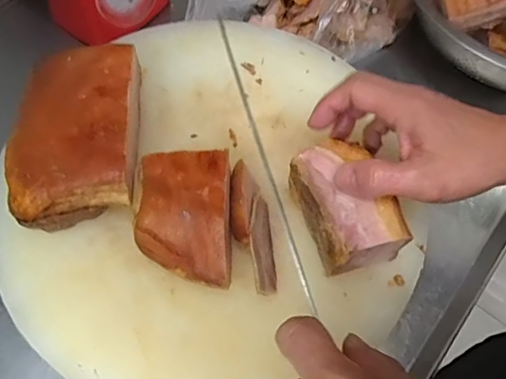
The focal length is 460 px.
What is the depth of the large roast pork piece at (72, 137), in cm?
38.2
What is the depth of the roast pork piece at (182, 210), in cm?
35.2
